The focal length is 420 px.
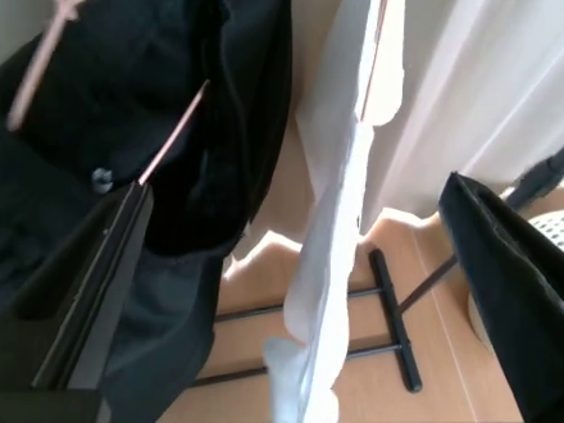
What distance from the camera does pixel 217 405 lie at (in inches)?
44.06

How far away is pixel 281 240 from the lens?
4.353 ft

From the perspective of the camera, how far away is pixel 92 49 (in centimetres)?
26.0

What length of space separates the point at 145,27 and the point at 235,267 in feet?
3.496

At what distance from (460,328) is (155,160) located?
3.746 feet

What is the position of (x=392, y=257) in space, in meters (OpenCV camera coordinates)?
(0.348, 0.143, 1.333)

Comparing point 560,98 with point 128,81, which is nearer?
point 128,81

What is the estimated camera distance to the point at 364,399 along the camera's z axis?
112.0 centimetres

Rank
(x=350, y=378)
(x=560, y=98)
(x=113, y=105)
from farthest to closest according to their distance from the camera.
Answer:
(x=350, y=378) → (x=560, y=98) → (x=113, y=105)

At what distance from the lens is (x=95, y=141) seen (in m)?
0.277

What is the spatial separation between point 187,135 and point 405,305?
0.922 metres

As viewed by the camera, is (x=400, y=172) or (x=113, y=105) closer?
(x=113, y=105)

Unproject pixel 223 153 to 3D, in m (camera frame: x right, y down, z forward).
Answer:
(-0.050, -0.050, 0.359)

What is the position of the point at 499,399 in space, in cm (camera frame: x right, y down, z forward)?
(56.7, 49.2, 111.1)

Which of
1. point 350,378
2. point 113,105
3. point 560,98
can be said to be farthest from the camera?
point 350,378

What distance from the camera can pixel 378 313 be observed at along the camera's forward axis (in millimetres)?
1235

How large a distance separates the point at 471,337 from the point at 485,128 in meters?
0.595

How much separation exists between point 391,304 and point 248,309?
419 millimetres

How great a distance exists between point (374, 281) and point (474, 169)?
424 mm

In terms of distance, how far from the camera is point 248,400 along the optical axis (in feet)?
3.687

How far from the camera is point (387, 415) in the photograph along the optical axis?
1.096 meters

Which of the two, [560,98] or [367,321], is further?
[367,321]

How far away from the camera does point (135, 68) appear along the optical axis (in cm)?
28.8
